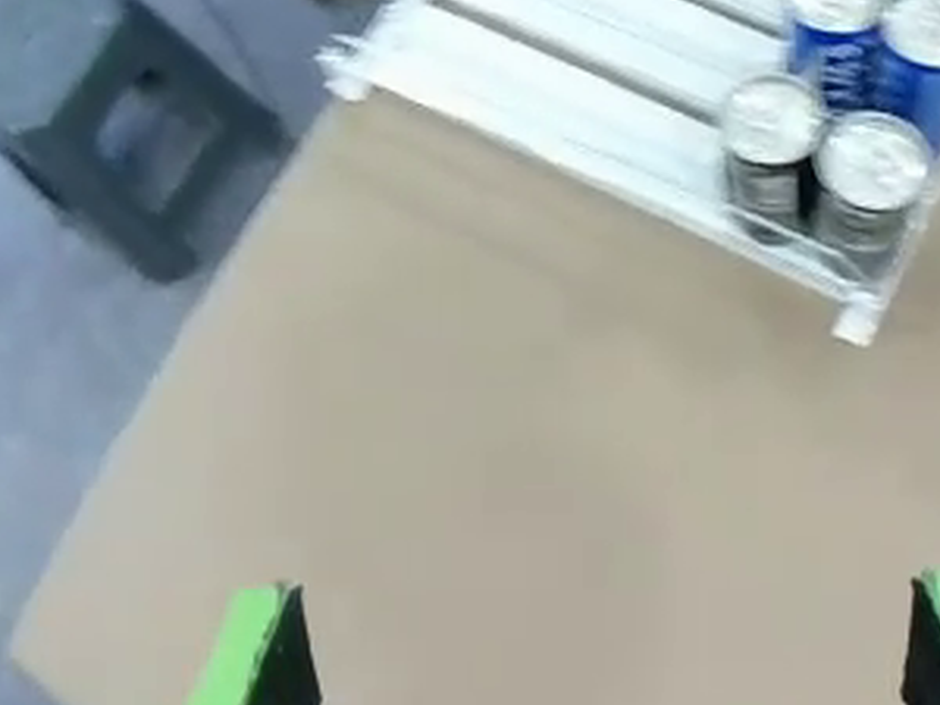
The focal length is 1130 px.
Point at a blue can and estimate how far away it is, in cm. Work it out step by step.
Position in the image: (835, 1)
Opposite edges: (791, 31), (878, 31)
Size in pixels = 878 - 791 = 87 px
Real size ≈ 4.5 cm
Distance from the camera = focal length × real size / size in pixels = 1130 × 4.5 / 87 = 58.4 cm
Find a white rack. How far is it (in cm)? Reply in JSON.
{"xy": [584, 10], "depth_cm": 72.7}
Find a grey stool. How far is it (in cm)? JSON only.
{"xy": [67, 48], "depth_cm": 137.9}
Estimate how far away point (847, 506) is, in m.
0.600
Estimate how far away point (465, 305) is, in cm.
66.8
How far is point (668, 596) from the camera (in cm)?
59.3
